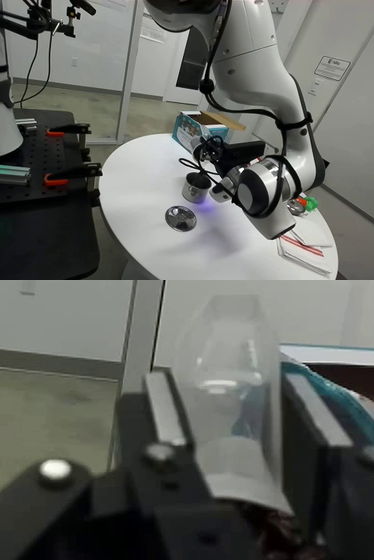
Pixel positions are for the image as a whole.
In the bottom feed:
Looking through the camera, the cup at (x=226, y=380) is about seven inches away.
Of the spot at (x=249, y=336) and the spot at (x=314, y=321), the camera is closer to the spot at (x=249, y=336).
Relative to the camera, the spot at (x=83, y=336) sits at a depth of one hundred four inches.
